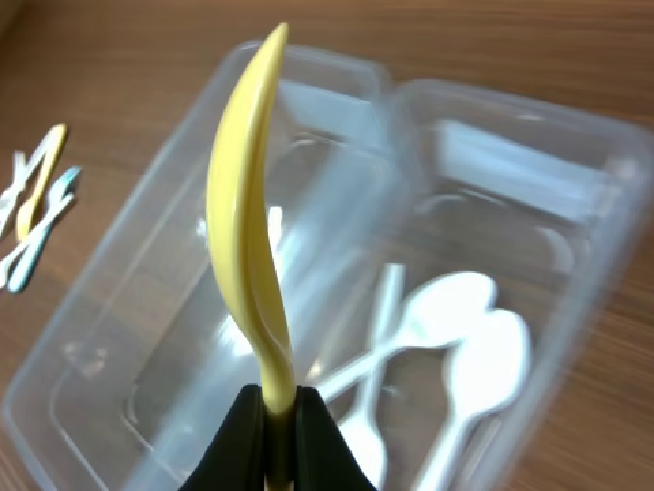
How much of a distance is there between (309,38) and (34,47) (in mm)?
503

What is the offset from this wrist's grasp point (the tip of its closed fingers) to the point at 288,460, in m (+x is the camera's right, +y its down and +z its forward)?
(0.003, 0.006, -0.012)

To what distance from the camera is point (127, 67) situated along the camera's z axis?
534 millimetres

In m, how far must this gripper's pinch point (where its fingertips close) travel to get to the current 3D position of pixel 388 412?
0.214

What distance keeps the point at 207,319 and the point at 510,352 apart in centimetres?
22.5

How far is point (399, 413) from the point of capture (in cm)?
28.7

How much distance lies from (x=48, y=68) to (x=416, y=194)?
59.1 cm

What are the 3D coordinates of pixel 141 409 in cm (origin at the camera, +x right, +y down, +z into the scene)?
(-15.3, 13.5, 34.9)

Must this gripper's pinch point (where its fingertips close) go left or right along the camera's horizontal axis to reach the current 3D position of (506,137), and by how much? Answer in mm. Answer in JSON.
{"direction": "right", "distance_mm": 107}

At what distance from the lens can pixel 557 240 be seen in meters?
0.294

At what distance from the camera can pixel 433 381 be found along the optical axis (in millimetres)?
287

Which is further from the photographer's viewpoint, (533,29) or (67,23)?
(67,23)

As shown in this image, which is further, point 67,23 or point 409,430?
point 67,23

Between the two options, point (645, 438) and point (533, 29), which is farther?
point (533, 29)

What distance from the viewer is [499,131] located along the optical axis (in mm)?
249

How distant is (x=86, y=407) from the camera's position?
0.327 metres

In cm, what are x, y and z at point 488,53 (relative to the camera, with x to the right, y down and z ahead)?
(12.7, -15.2, 36.4)

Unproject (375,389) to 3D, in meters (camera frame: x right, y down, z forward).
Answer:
(0.031, 0.094, 0.295)

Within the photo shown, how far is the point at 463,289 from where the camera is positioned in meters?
0.290

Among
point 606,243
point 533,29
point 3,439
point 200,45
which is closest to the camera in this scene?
point 606,243

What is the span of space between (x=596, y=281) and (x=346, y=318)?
0.507ft

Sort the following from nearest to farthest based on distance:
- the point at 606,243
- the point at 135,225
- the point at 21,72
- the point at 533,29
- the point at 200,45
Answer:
the point at 606,243 → the point at 135,225 → the point at 533,29 → the point at 200,45 → the point at 21,72

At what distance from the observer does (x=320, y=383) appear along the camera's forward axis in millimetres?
309

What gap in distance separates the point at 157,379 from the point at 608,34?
1.416 feet

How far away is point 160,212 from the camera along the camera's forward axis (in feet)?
1.057

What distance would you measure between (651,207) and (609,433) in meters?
0.135

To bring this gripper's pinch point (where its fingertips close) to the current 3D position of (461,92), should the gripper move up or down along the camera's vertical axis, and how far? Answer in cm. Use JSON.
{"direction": "up", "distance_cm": 11.6}
